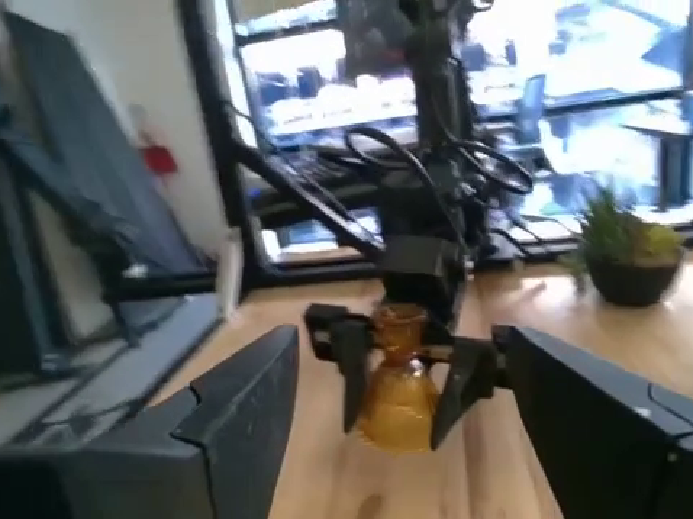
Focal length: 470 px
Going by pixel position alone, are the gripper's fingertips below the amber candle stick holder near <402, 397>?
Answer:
no
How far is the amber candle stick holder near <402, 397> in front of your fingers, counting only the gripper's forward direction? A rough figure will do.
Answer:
18 centimetres
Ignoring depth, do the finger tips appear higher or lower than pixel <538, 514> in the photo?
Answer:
higher
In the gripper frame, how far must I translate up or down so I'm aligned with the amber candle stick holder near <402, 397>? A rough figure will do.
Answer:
down by 15 centimetres
